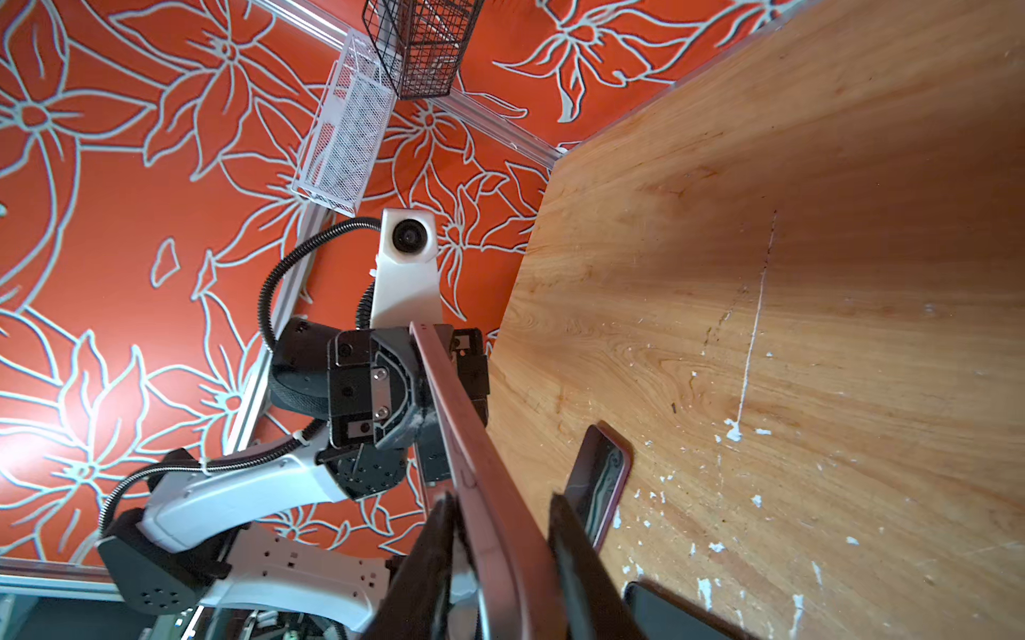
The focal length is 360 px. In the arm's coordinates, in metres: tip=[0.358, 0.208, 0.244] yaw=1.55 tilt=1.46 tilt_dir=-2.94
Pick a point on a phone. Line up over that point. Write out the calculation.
Phone: pixel (599, 472)
Where the gripper would land: (934, 612)
Gap right in the picture ≈ -0.183 m
Gap up in the picture ≈ 0.139 m
Picture right, in the arm's axes = (cos(yaw), sin(yaw)) = (cos(1.55), sin(1.55)) = (0.021, 1.000)
Picture up, in the arm's axes = (-sin(yaw), cos(yaw)) = (-1.000, 0.021)
Move = gap right * picture right + gap up * picture up = -0.183 * (0.021, 1.000) + 0.139 * (-1.000, 0.021) = (-0.143, -0.180) m
Goal = tip + move = (0.358, 0.208) + (-0.143, -0.180) = (0.215, 0.028) m
Length of the move = sqrt((-0.143)^2 + (-0.180)^2) = 0.230 m
Lined up to begin with (within 0.02 m)? 0.230 >= 0.02, so no
